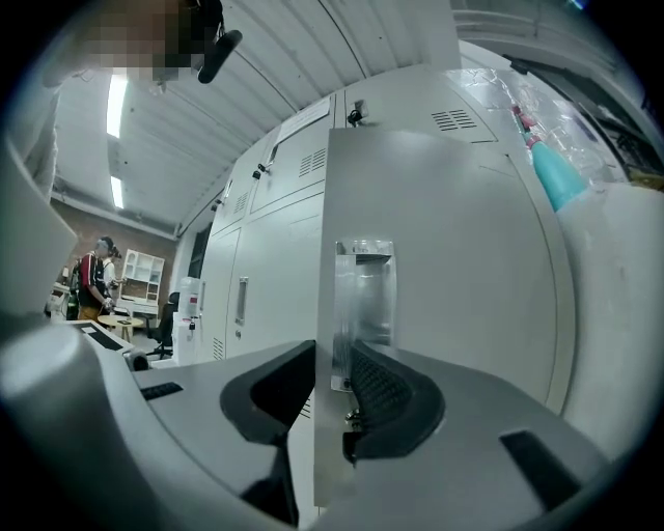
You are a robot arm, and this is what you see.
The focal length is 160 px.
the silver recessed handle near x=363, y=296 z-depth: 11.5cm.
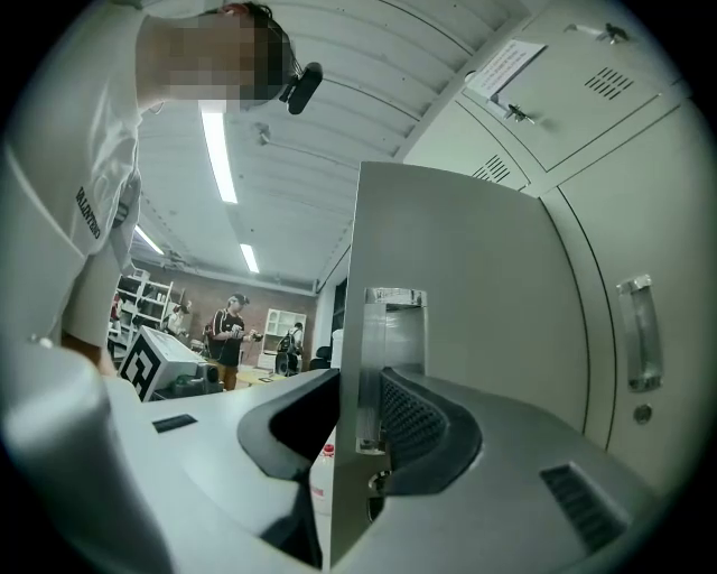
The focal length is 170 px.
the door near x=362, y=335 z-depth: 10.8cm.
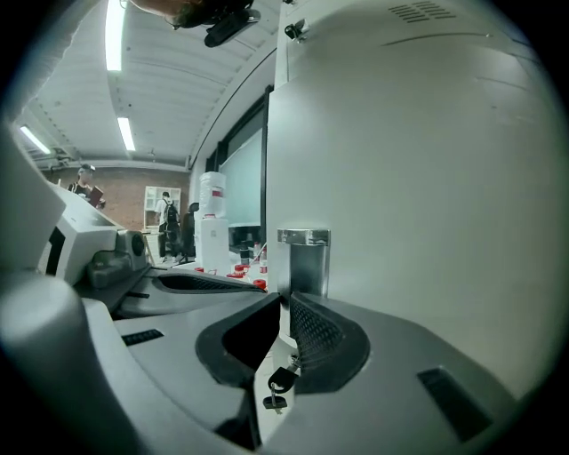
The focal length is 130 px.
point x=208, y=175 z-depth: 120.4cm.
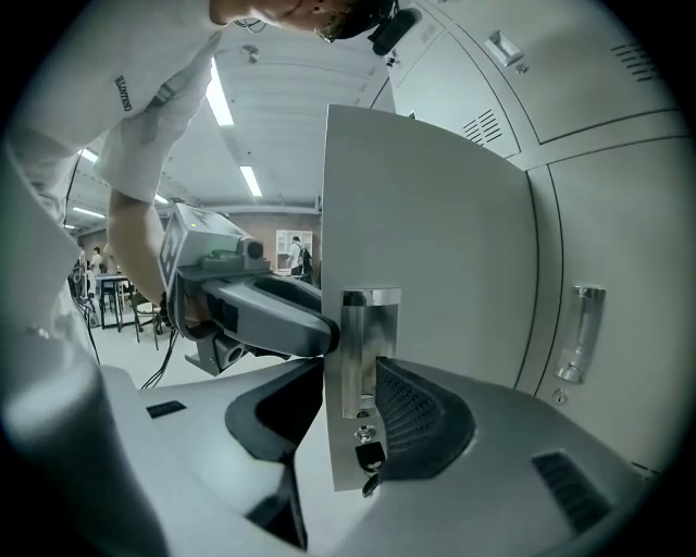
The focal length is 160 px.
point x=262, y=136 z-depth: 189.9cm.
